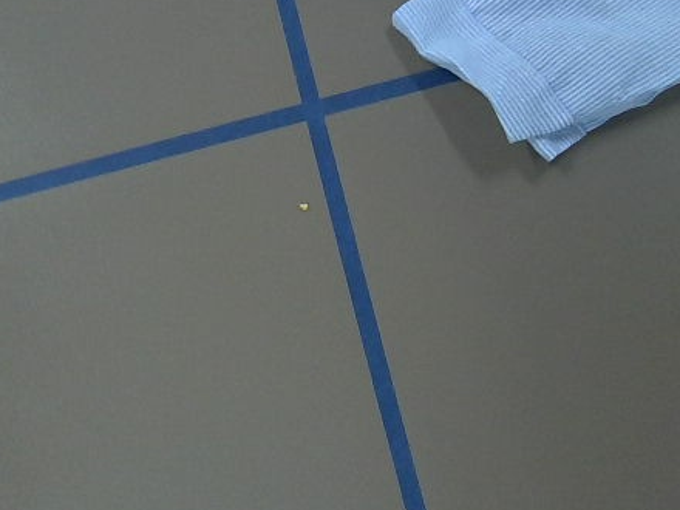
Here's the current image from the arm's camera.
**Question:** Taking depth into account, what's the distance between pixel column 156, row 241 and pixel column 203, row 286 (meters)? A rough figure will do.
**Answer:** 0.03 metres

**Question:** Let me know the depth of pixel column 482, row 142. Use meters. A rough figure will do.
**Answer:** 0.38 metres

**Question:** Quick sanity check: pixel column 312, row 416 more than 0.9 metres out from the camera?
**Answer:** no

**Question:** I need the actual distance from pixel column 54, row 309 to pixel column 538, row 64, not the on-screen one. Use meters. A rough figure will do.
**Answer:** 0.29 metres

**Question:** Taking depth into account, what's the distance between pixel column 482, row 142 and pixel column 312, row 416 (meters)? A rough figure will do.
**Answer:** 0.17 metres

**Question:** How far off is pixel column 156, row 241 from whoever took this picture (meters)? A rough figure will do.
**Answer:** 0.38 metres

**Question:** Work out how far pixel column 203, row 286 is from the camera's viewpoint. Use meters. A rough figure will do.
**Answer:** 0.38 metres

